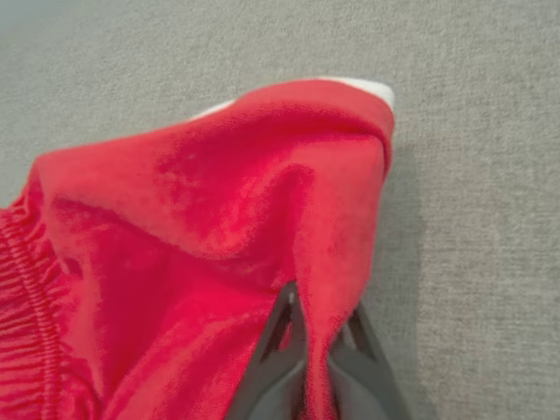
Q: What depth does the camera see pixel [409, 185] at? Measure in centimetres.
A: 13.6
Q: What depth does the camera see pixel [457, 42] at? Measure in centimetres.
A: 15.8
Q: What depth does the camera see pixel [481, 419] at? Measure in centimetres.
A: 9.8
